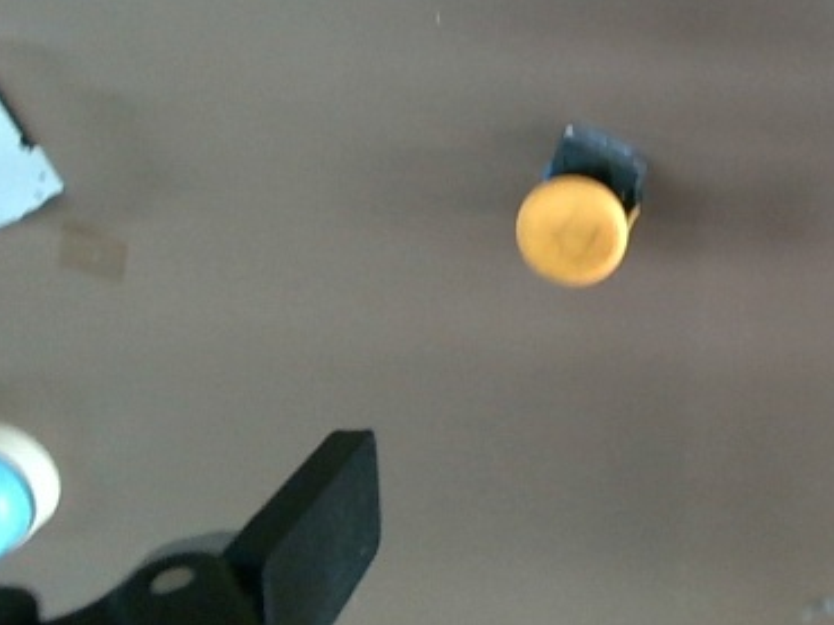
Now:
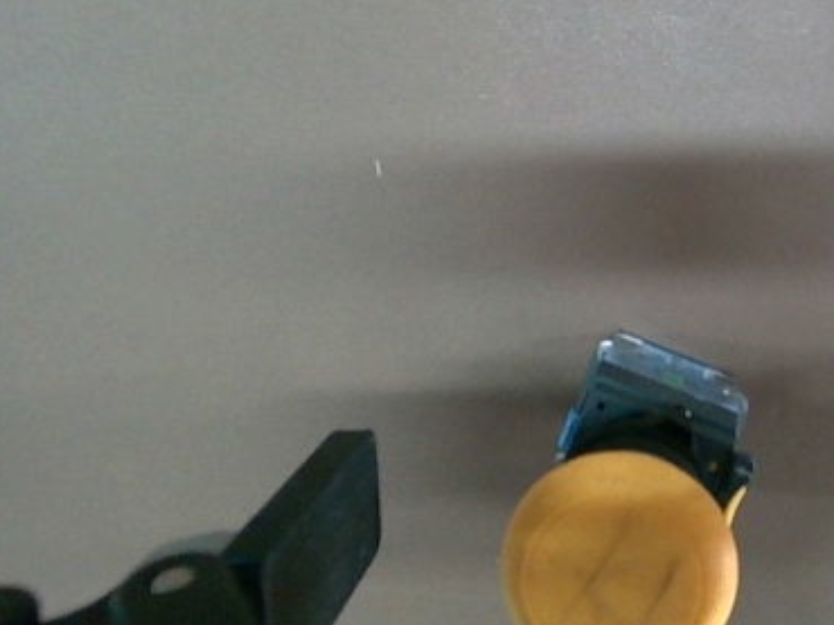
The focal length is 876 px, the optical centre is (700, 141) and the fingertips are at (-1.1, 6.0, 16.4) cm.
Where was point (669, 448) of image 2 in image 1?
[601, 181]
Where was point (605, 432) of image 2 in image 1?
[567, 171]
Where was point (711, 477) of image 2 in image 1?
[621, 197]
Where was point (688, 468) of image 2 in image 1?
[610, 191]
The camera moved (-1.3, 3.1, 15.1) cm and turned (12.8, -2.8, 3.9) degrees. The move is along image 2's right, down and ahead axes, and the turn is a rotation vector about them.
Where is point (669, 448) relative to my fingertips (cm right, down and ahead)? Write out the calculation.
In image 1: (601, 181)
Lens distortion: small
Corrected for the turn = (601, 181) rotated by (-12.8, 2.8, -3.9) degrees = (651, 387)
Disparity in y = 387 - 448 = -61 px
Pixels from centre = 387 - 141 = 246 px
Depth = (focal length · move down - pixels from centre · move ahead) / disparity = (876 · 3.1 - 246 · 15.1) / (-61) = (2715.6 - 3714.6) / (-61) = -999 / (-61) = 16.4 cm
Right of the camera = (x - centre x) · depth / focal length = (669 - 700) · 16.4 / 876 = -0.6 cm
Down from the camera = (y - centre y) · depth / focal length = (448 - 141) · 16.4 / 876 = 5.7 cm
From the fingertips = (right, down, depth) - fingertips = (-0.6, 5.7, 16.4) - (-1.1, 6.0, 16.4) = (0.5, -0.3, 0.0) cm
If I closed now, would that point be between the fingertips? yes
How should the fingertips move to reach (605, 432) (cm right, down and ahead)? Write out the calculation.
In image 1: (567, 171)
Lens distortion: small
Corrected for the turn = (567, 171) rotated by (-12.8, 2.8, -3.9) degrees = (616, 379)
Disparity in y = 379 - 432 = -53 px
Pixels from centre = 379 - 141 = 238 px
Depth = (focal length · move down - pixels from centre · move ahead) / disparity = (876 · 3.1 - 238 · 15.1) / (-53) = (2715.6 - 3593.8) / (-53) = -878.2 / (-53) = 16.6 cm
Right of the camera = (x - centre x) · depth / focal length = (605 - 700) · 16.6 / 876 = -1.8 cm
Down from the camera = (y - centre y) · depth / focal length = (432 - 141) · 16.6 / 876 = 5.5 cm
From the fingertips = (right, down, depth) - fingertips = (-1.8, 5.5, 16.6) - (-1.1, 6.0, 16.4) = (-0.7, -0.5, 0.2) cm
If I closed now, would that point be between the fingertips? yes
